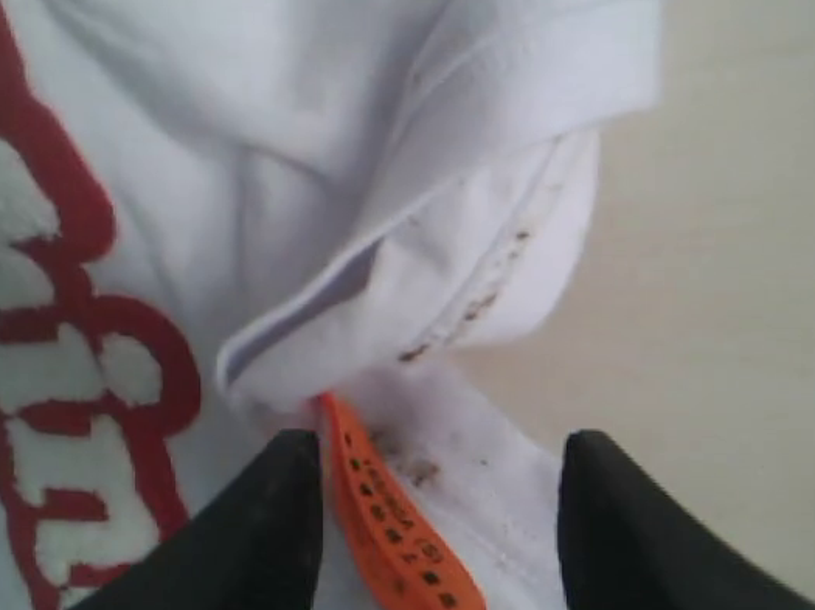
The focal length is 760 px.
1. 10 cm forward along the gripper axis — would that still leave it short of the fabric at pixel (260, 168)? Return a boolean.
false
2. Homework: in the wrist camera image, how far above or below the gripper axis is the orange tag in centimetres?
That's 1.5 cm down, gripper frame.
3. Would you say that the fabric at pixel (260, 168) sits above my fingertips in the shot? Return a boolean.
True.
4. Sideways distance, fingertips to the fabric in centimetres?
For the fabric: 3.4 cm left.
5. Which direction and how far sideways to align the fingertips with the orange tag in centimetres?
My estimate is 0.3 cm left.
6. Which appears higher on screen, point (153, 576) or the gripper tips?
The gripper tips are higher in the picture.
